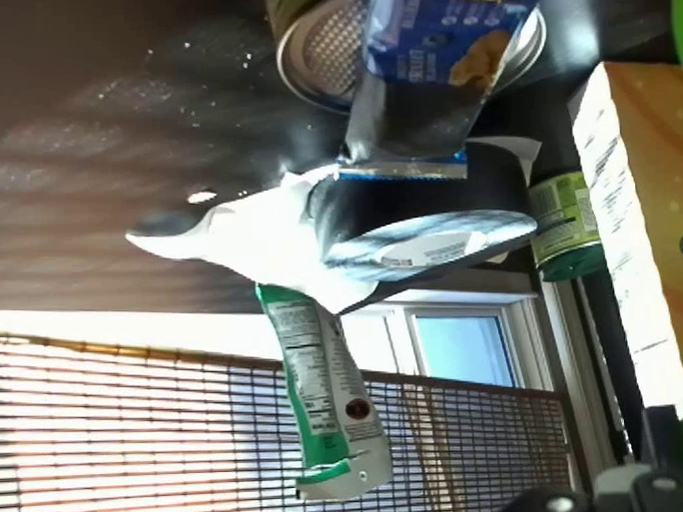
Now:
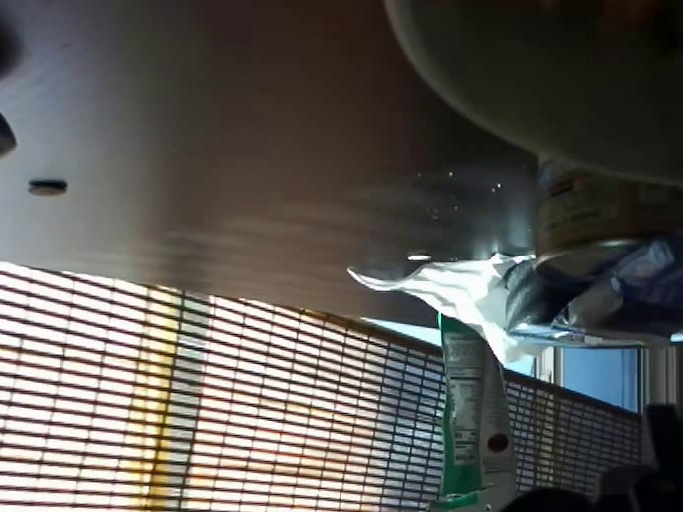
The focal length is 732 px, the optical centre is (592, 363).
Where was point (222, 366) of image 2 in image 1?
[34, 429]
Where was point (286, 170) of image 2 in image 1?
out of view
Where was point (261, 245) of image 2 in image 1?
[6, 216]
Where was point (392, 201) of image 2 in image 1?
[135, 105]
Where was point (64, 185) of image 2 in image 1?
out of view
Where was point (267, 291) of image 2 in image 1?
[40, 293]
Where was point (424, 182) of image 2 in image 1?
[161, 65]
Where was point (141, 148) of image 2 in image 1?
out of view
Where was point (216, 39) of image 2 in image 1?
out of view
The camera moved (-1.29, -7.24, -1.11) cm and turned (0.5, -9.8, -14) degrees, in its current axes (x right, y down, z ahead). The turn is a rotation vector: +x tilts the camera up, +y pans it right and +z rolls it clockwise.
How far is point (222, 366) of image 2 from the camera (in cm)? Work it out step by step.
Match in image 1: (34, 429)
Lens distortion: small
Without the rotation = (34, 429) rotated by (-0.5, 9.8, 14) degrees = (210, 320)
Shift in y = 320 − 366 = -46 px
Pixels from centre = 320 − 363 = -43 px
Depth = (focal length × move down − pixels from centre × move ahead) ÷ shift = (732 × (-7.24) − (-43) × (-1.11)) ÷ (-46) = (-5299.68 − 47.73) ÷ (-46) = -5347.41 ÷ (-46) = 116.2 cm
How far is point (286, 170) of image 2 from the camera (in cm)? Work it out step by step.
Match in image 1: out of view, so can't triangulate
Estimated depth ≈ 33.7 cm
